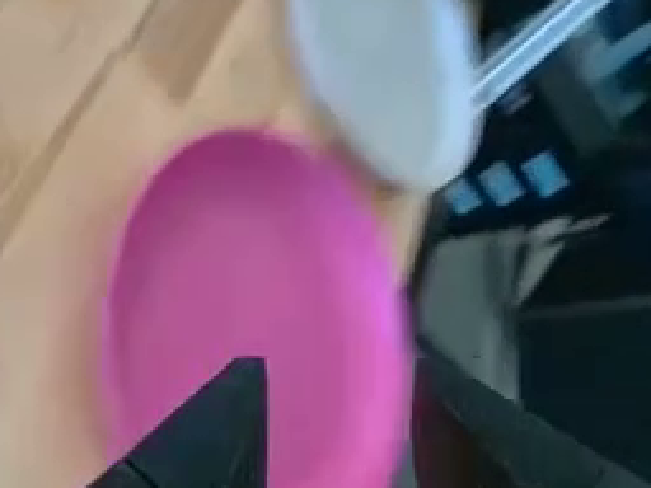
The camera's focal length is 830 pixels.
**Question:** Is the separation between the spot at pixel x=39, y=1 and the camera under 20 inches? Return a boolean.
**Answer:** true

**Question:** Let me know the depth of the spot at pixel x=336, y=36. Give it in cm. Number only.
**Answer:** 48.8

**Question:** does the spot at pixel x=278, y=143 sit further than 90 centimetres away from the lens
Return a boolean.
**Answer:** false

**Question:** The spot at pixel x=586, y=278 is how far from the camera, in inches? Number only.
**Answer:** 94.6

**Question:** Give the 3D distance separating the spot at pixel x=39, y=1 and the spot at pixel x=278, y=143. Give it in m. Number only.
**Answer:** 0.123

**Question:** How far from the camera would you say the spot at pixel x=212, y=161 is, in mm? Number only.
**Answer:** 365

